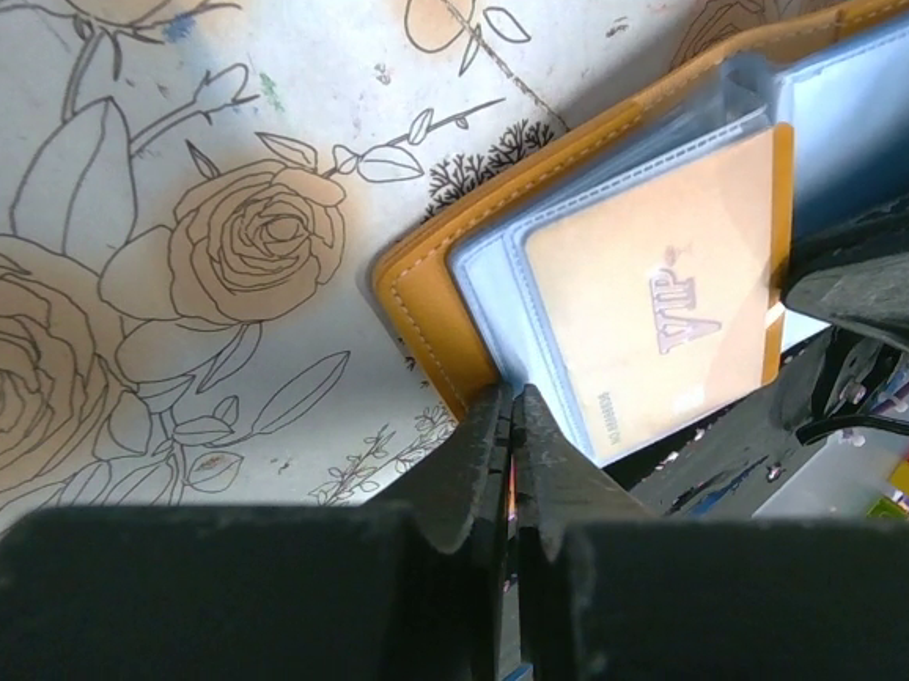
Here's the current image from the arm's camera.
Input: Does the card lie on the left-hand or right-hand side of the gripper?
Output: right
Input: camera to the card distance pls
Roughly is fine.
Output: 14 centimeters
